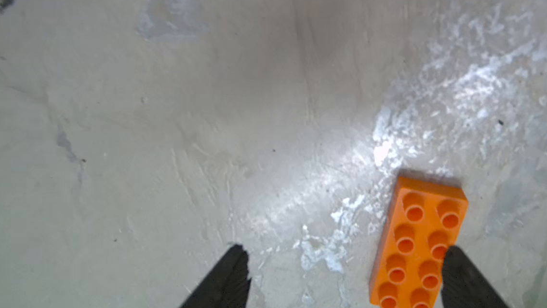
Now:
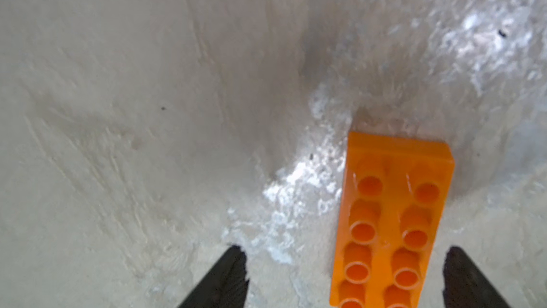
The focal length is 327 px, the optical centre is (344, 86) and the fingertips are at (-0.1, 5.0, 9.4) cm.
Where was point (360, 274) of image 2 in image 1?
[399, 278]
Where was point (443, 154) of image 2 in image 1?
[459, 196]
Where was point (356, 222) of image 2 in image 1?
[401, 238]
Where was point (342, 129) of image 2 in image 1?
[393, 174]
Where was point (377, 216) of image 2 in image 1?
[414, 236]
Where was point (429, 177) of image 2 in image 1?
[452, 210]
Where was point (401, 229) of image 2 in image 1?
[429, 246]
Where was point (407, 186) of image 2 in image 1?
[437, 216]
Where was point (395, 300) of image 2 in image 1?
[420, 299]
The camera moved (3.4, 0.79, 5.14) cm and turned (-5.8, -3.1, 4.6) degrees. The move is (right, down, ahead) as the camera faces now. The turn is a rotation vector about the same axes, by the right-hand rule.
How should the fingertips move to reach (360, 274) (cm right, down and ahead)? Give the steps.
In image 1: (399, 278)
Lens distortion: small
With the camera's turn undone = (399, 278) rotated by (5.8, 3.1, -4.6) degrees = (427, 232)
Parallax in x = 427 − 360 = 67 px
Pixels from centre = 427 − 344 = 83 px
Depth = (focal length × move right − pixels from centre × move ahead) ÷ parallax = (327 × 3.4 − 83 × 5.14) ÷ 67 = (1111.8 − 426.62) ÷ 67 = 685.18 ÷ 67 = 10.2 cm
Right of the camera ≈ 0.5 cm
Down from the camera ≈ 5.5 cm
Offset = (right, down, depth) − fingertips = (0.5, 5.5, 10.2) − (-0.1, 5.0, 9.4) = (0.6, 0.5, 0.8) cm
Is that point where the fingertips would close? yes
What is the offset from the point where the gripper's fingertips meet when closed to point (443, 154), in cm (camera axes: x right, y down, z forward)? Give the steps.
In image 1: (459, 196)
Lens distortion: small
With the camera's turn undone = (459, 196) rotated by (5.8, 3.1, -4.6) degrees = (483, 152)
Parallax in x = 483 − 443 = 40 px
Pixels from centre = 483 − 344 = 139 px
Depth = (focal length × move right − pixels from centre × move ahead) ÷ parallax = (327 × 3.4 − 139 × 5.14) ÷ 40 = (1111.8 − 714.46) ÷ 40 = 397.34 ÷ 40 = 9.9 cm
Right of the camera ≈ 3.0 cm
Down from the camera ≈ 1.9 cm
Offset = (right, down, depth) − fingertips = (3.0, 1.9, 9.9) − (-0.1, 5.0, 9.4) = (3.1, -3.1, 0.5) cm
Is that point where the fingertips would close? no
